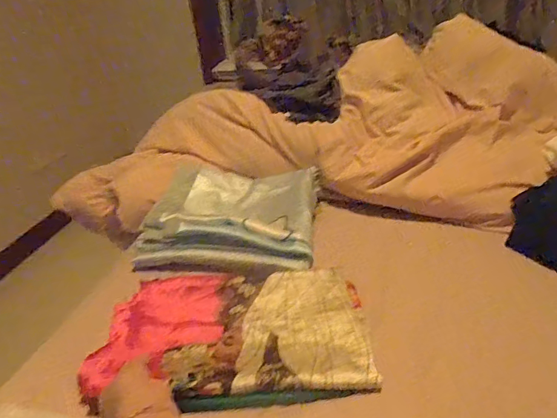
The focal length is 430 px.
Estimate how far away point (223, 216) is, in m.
0.770
